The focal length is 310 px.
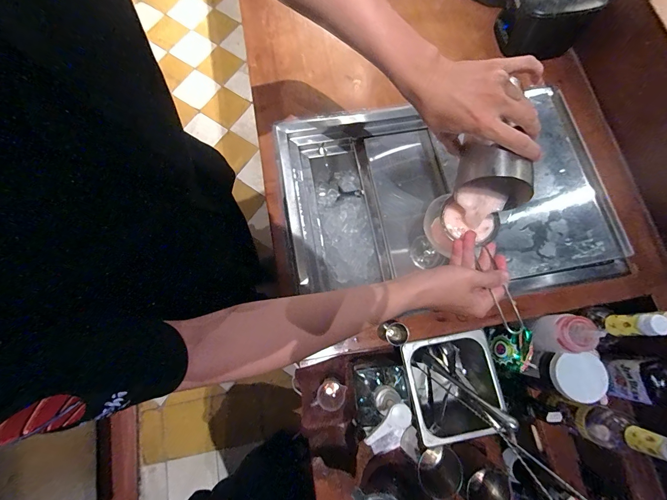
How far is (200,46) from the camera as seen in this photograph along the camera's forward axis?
5.486 ft

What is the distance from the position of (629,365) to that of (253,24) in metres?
1.053

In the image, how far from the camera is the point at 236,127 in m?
1.573

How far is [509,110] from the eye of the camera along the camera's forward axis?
331 millimetres

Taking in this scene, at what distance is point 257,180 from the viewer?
1.475m

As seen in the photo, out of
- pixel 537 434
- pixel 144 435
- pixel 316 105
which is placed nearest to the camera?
pixel 316 105

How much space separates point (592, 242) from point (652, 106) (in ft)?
0.947

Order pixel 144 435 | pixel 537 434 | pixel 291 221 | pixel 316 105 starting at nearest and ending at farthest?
pixel 291 221
pixel 316 105
pixel 537 434
pixel 144 435

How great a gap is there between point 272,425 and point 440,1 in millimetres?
1470

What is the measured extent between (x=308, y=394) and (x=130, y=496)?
1.061 meters

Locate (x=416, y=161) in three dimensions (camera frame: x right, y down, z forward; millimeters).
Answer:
(179, -192, 665)

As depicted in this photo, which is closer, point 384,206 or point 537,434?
point 384,206

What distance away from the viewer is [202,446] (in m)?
1.171

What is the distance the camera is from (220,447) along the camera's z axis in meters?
1.151

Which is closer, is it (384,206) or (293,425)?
(384,206)

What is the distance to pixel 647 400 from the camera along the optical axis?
1.792 ft

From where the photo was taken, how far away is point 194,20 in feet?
5.569

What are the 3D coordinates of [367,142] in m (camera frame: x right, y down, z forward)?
(0.075, -0.238, 0.677)

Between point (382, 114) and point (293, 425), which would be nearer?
point (382, 114)

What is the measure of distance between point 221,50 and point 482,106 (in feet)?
5.945

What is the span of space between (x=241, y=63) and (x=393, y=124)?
137.5 centimetres

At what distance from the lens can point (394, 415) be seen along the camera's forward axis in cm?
41.0

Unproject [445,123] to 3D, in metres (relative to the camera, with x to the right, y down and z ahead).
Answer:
(0.130, -0.147, 0.357)
